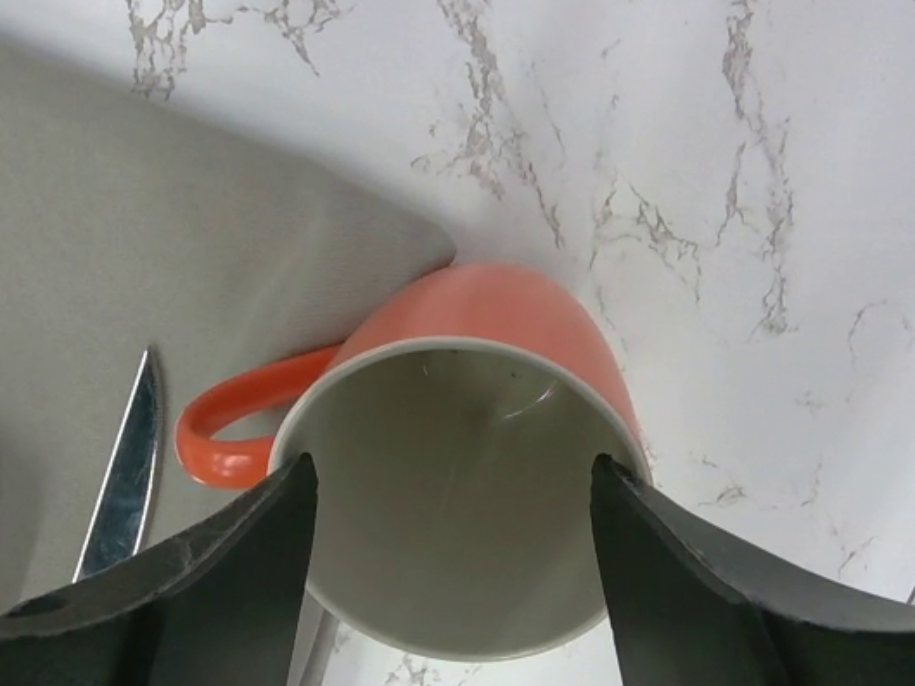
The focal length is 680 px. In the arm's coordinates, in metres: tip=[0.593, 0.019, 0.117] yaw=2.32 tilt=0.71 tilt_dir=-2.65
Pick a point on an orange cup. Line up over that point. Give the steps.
Orange cup: at (454, 424)
Where the gripper would land: (406, 408)
Error right in the picture ≈ 0.017 m
Error up in the picture ≈ -0.009 m
Picture right, in the arm's axes = (cos(yaw), sin(yaw)) = (cos(2.32), sin(2.32)) = (-0.681, 0.732)
Picture up, in the arm's axes = (-sin(yaw), cos(yaw)) = (-0.732, -0.681)
Move = error right · picture right + error up · picture up = 0.017 · (-0.681, 0.732) + (-0.009) · (-0.732, -0.681) = (-0.005, 0.019) m
Target = tip + move = (0.593, 0.019) + (-0.005, 0.019) = (0.588, 0.038) m
Distance to move = √((-0.005)² + 0.019²) = 0.01965 m
Lined up to begin with (within 0.02 m)? 0.01965 < 0.02, so yes
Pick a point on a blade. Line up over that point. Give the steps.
Blade: at (115, 531)
Where the gripper would land: (406, 408)
Error right in the picture ≈ -0.097 m
Error up in the picture ≈ -0.042 m
Picture right, in the arm's axes = (cos(yaw), sin(yaw)) = (cos(2.32), sin(2.32)) = (-0.681, 0.732)
Picture up, in the arm's axes = (-sin(yaw), cos(yaw)) = (-0.732, -0.681)
Move = error right · picture right + error up · picture up = -0.097 · (-0.681, 0.732) + (-0.042) · (-0.732, -0.681) = (0.097, -0.042) m
Target = tip + move = (0.593, 0.019) + (0.097, -0.042) = (0.690, -0.023) m
Distance to move = √(0.097² + (-0.042)²) = 0.106 m
Lined up to begin with (within 0.02 m)? 0.106 ≥ 0.02, so no
